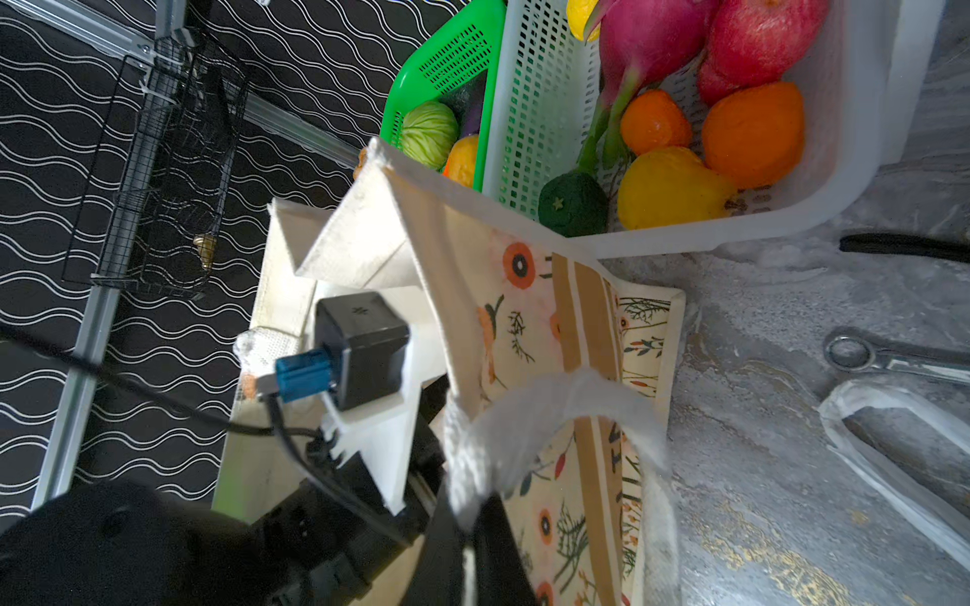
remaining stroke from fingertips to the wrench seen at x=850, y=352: 117 millimeters
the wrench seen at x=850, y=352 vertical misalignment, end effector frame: Down: 43 millimeters
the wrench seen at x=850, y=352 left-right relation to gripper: Right
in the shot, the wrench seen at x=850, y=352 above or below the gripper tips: Above
